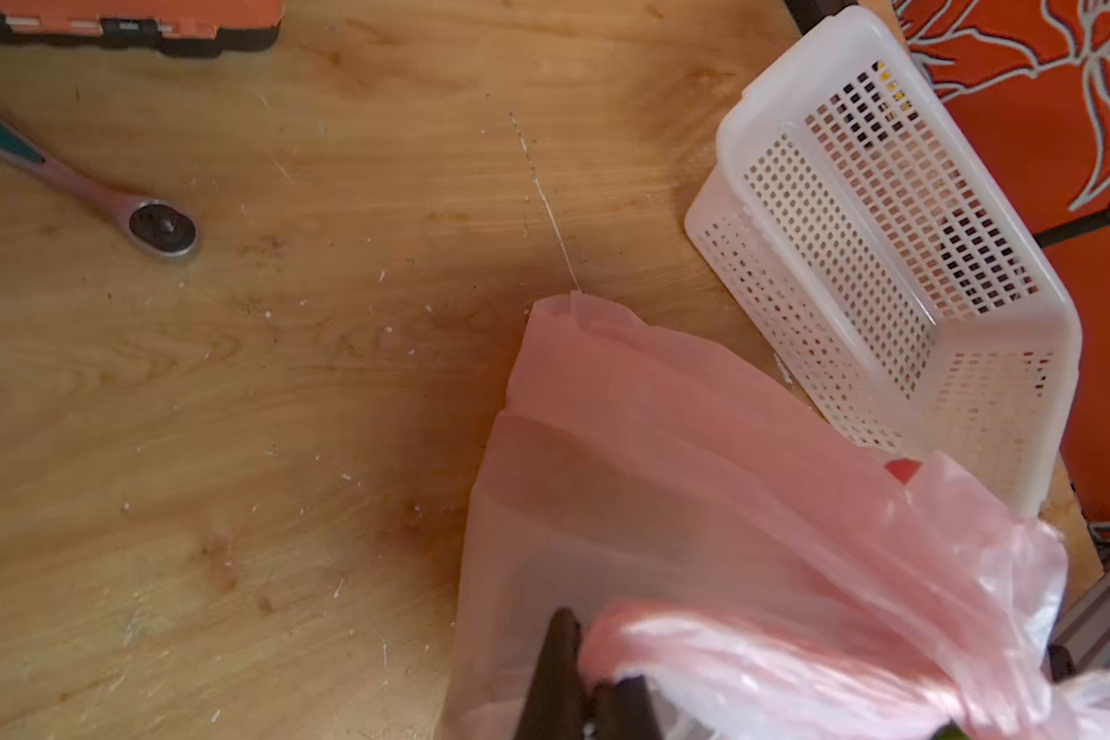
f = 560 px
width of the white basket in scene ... 35.7 cm
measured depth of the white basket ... 55.4 cm
